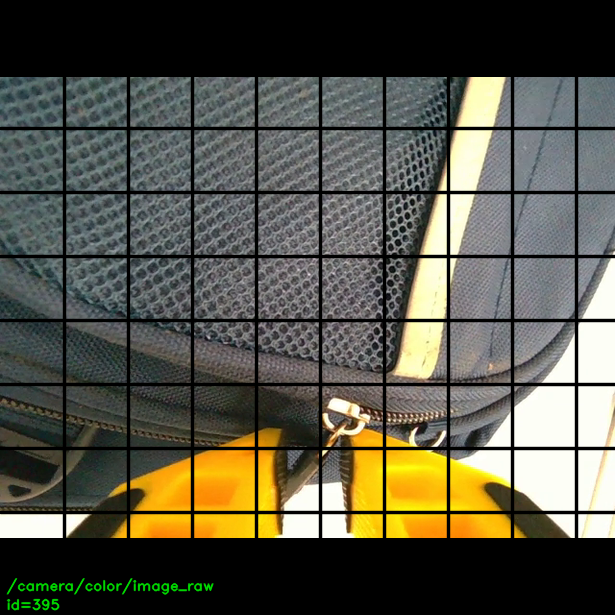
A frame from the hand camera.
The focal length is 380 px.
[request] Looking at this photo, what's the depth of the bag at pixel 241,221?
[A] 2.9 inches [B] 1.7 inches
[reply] A
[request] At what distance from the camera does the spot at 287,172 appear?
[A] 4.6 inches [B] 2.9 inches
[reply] B
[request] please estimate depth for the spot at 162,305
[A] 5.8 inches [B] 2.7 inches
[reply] B
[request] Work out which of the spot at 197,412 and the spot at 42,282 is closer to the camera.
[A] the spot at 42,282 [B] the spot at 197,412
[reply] A
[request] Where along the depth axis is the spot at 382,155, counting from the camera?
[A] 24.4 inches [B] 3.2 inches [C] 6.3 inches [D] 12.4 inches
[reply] B
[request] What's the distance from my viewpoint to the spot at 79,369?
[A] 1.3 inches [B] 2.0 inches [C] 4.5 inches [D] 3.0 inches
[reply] D
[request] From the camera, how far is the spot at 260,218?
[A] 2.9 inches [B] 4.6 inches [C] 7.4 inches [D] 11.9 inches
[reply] A
